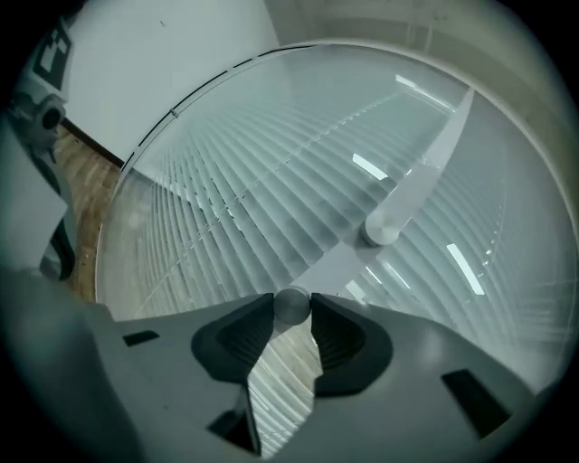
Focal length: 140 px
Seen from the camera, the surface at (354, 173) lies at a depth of 6.8 inches.
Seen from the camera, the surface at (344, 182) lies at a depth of 6.8 inches.
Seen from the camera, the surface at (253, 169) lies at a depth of 8.6 inches.
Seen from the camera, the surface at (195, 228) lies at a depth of 8.3 inches.
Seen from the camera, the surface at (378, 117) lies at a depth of 7.7 inches.
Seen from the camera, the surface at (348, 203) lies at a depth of 6.4 inches.
